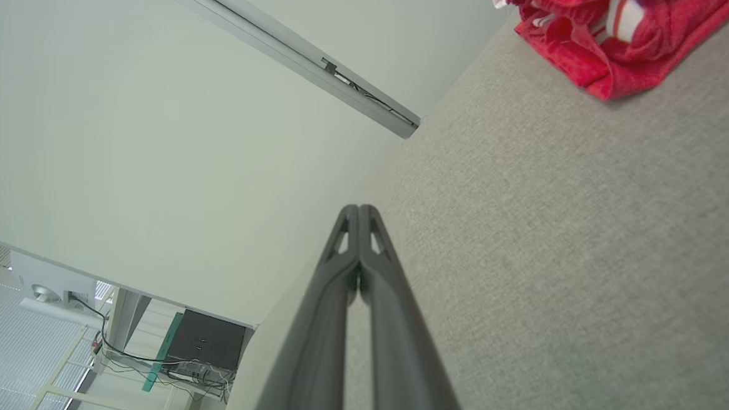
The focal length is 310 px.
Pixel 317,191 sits 83.0 centimetres from the camera.
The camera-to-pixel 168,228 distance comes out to 90.0 centimetres.
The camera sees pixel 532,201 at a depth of 19.8 centimetres.
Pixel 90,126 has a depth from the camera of 69.7 centimetres.
